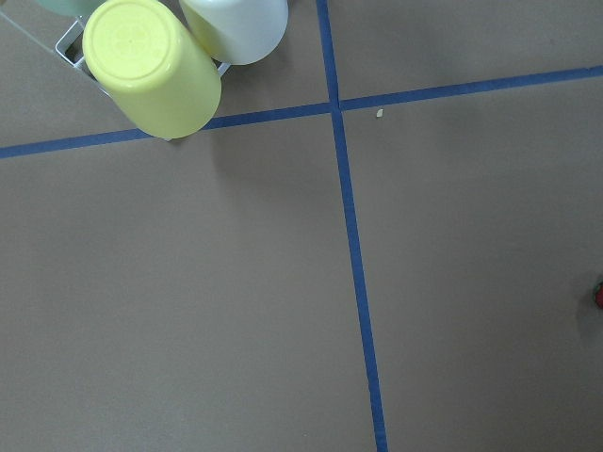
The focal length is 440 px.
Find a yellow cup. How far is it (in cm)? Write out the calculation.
Pixel: (145, 58)
Edge pixels: (112, 98), (189, 34)
Size in pixels = sqrt((189 - 112)**2 + (98 - 34)**2) = 100 px
True size ~ 5.9 cm
Depth = focal length * true size / size in pixels = 440 * 5.9 / 100 = 26.0 cm
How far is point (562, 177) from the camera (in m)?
0.397
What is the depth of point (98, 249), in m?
0.399
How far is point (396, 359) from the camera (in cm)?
39.6
